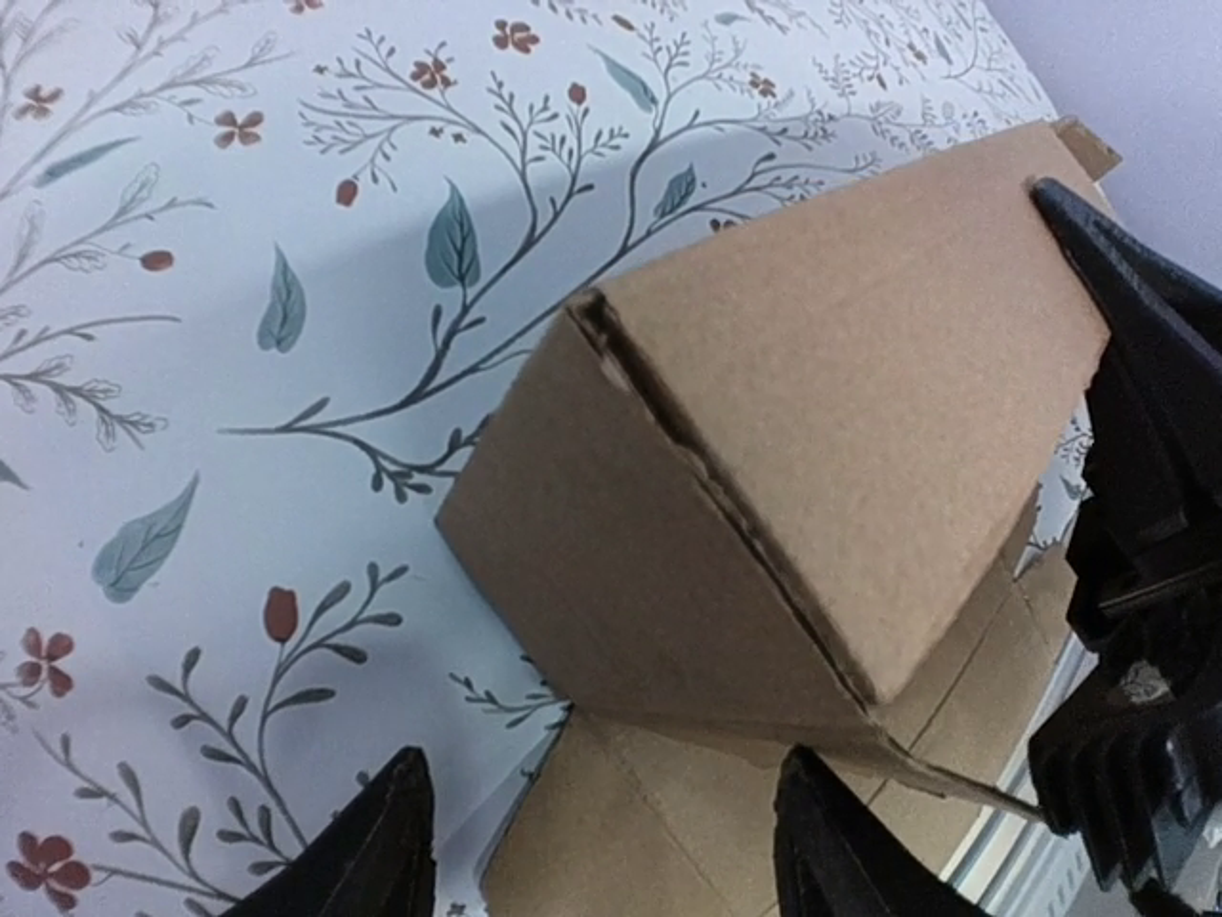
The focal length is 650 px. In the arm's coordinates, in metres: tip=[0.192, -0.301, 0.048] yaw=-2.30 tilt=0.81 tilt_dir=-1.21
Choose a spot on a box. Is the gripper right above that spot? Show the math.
Box: at (736, 505)
Where the gripper would land: (512, 738)
Offset right in the image ≈ -0.009 m (measured parallel to the ground, though from here the point appears right of the landing spot)
Offset up in the image ≈ 0.037 m
Image right, in the arm's axes = (cos(yaw), sin(yaw)) = (cos(-2.30), sin(-2.30)) = (-0.666, -0.746)
Image up, in the arm's axes = (-sin(yaw), cos(yaw)) = (0.746, -0.666)
Move = offset right · image right + offset up · image up = -0.009 · (-0.666, -0.746) + 0.037 · (0.746, -0.666) = (0.034, -0.018) m
New position = tip + move = (0.192, -0.301) + (0.034, -0.018) = (0.226, -0.319) m
Distance to move = √(0.034² + (-0.018)²) = 0.038 m
Lined up (within 0.02 m)? 0.038 ≥ 0.02, so no
